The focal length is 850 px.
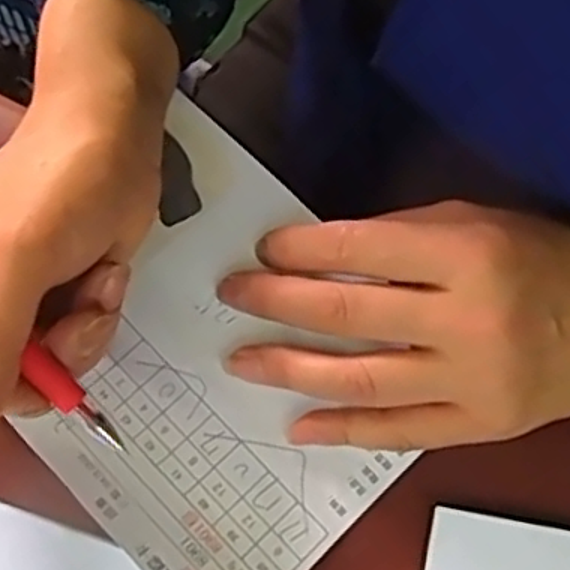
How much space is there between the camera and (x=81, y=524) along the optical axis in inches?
12.25

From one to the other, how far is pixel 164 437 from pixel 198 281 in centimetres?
6.4

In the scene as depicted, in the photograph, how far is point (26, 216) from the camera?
25.6cm

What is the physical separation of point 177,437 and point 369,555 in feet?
0.27

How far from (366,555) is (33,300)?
0.16m

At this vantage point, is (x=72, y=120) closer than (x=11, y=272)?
No

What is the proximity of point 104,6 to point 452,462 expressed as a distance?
21.3 centimetres

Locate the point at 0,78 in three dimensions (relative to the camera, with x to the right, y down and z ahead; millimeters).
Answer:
(-324, -235, 932)

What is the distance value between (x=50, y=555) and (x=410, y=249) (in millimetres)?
171

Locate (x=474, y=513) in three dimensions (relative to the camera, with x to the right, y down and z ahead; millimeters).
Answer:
(68, 83, 320)

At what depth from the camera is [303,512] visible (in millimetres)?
322

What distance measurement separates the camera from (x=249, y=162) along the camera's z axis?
0.36 metres

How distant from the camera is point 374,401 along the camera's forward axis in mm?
305

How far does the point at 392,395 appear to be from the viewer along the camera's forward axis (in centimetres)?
30.2

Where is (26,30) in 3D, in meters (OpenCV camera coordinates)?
(-0.298, -0.293, 0.944)

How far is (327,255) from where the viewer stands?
307mm

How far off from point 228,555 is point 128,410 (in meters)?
0.07

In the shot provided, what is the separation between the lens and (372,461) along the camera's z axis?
0.33 metres

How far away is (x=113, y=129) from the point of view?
28.2 centimetres
